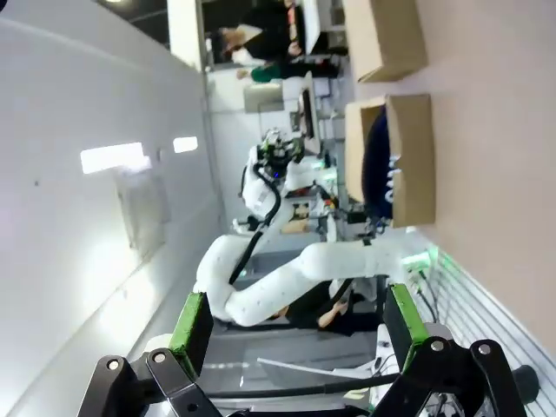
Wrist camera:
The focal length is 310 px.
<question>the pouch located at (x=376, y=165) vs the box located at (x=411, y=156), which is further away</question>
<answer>pouch</answer>
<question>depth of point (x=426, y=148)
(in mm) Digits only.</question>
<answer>508</answer>
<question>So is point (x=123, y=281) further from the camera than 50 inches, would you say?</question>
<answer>Yes</answer>
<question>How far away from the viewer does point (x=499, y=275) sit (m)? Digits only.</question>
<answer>0.346</answer>
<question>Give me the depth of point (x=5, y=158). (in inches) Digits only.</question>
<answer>49.8</answer>
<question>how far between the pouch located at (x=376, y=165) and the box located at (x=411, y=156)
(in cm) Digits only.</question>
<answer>16.3</answer>
